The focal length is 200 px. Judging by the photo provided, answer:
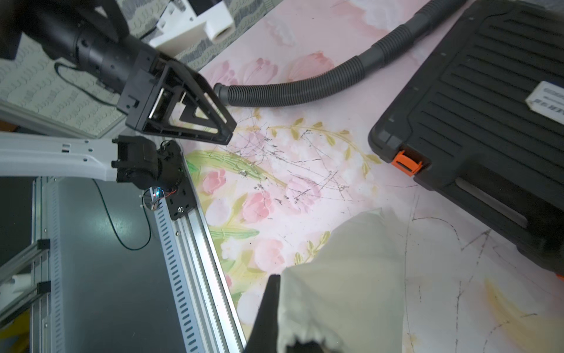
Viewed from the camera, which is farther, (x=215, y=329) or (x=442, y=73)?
(x=215, y=329)

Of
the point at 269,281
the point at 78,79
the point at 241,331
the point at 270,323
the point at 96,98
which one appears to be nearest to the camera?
the point at 270,323

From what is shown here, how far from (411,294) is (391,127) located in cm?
24.4

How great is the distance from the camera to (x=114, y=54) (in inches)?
7.41

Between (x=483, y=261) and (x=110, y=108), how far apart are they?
0.939 meters

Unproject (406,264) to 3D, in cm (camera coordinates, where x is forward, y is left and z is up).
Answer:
(31.9, -20.6, -13.9)

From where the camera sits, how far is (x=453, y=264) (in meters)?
0.300

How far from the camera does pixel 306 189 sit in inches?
15.73

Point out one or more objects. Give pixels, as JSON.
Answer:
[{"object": "cloth", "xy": [351, 275]}]

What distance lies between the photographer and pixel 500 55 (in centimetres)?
27.8

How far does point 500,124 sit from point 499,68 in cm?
8.1

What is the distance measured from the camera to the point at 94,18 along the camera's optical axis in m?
0.179

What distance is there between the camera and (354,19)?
18.07 inches

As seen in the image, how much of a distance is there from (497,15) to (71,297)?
3.406ft

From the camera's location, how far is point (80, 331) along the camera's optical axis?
0.481m

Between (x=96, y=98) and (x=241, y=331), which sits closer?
(x=241, y=331)

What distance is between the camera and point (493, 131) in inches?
10.23

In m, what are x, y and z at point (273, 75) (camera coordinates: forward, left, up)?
(0.495, 0.016, 0.226)
